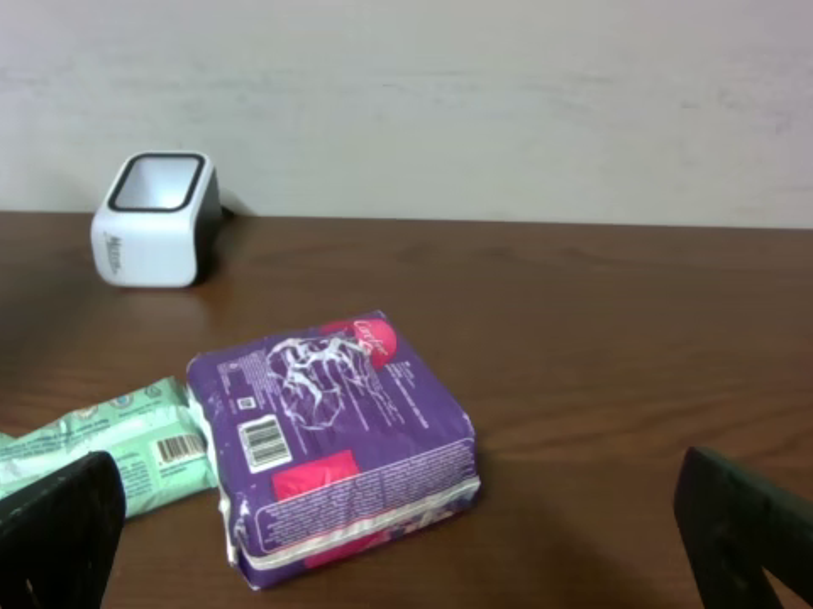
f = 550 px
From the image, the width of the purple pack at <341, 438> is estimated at 11 centimetres.
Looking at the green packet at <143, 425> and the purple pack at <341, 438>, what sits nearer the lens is the purple pack.
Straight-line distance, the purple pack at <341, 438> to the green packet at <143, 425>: 12 centimetres.
